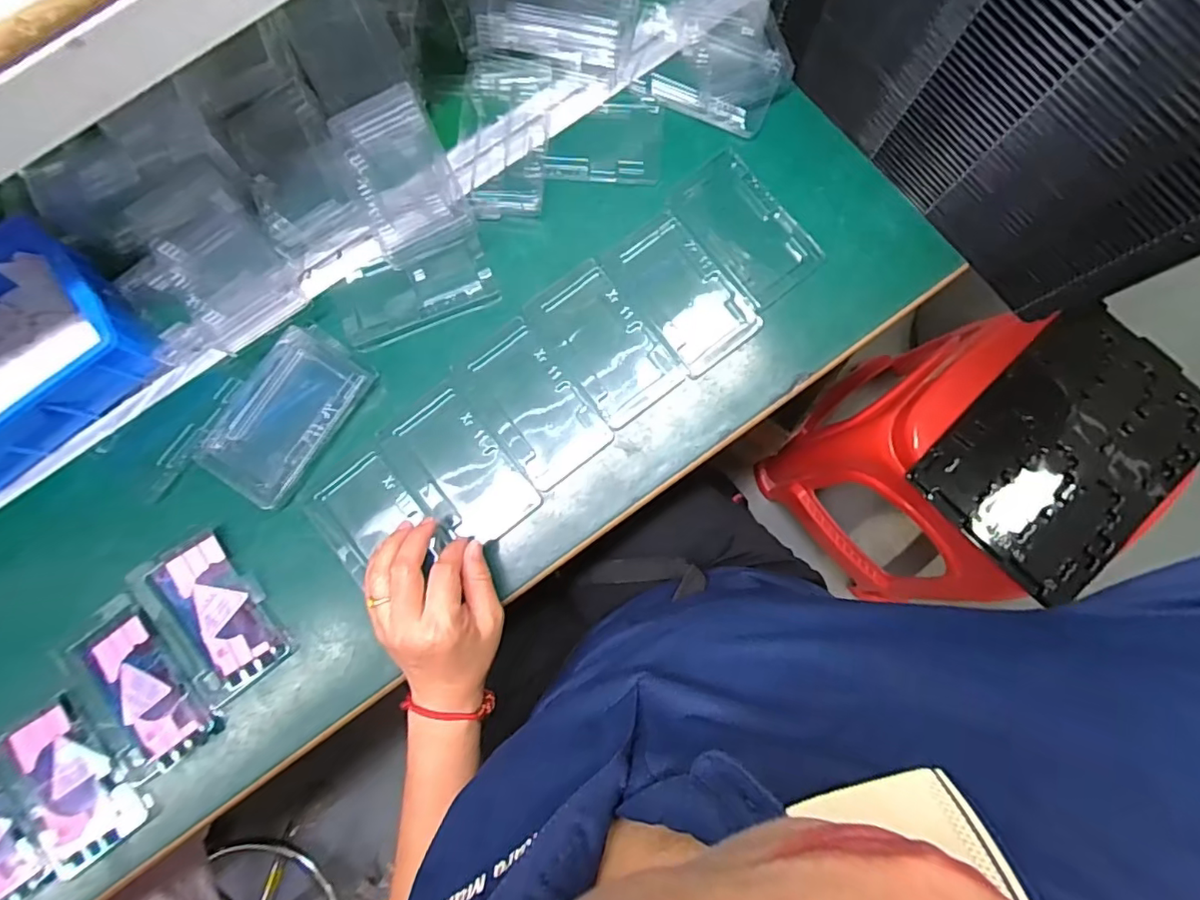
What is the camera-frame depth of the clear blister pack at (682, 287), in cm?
47.2
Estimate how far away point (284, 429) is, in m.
0.446
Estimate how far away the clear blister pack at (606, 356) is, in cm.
46.8
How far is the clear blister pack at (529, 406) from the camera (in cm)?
46.3
